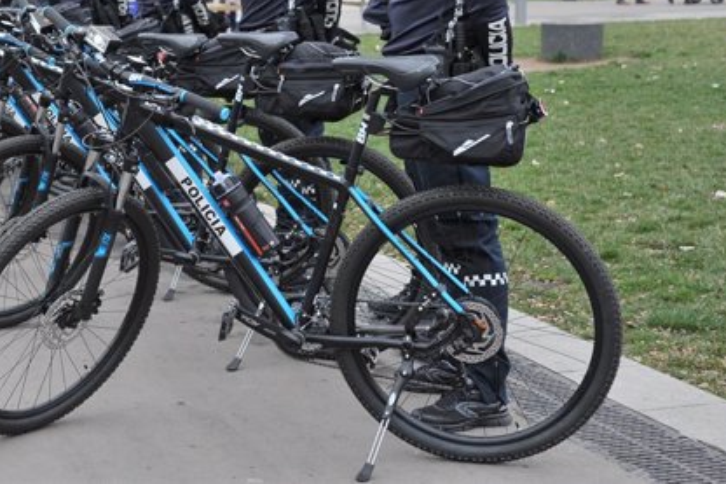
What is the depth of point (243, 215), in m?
5.191
